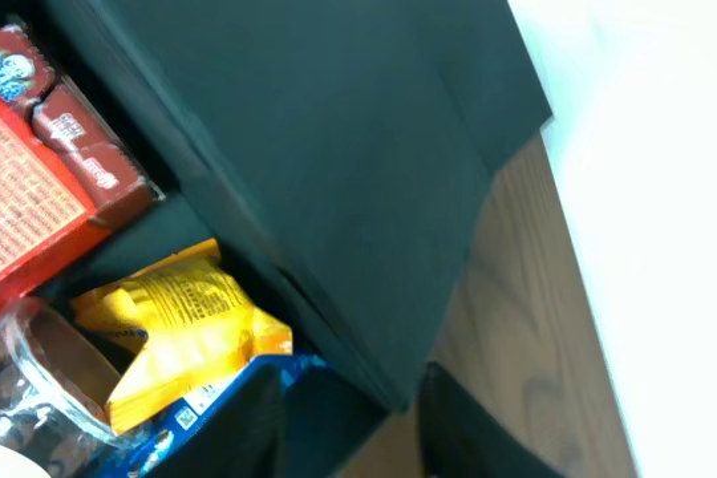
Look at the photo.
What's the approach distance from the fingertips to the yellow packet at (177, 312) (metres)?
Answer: 0.057 m
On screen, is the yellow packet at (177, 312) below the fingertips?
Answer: no
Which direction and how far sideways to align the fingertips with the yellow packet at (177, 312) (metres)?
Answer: 0.061 m to the left
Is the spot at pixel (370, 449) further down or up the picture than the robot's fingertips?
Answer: down
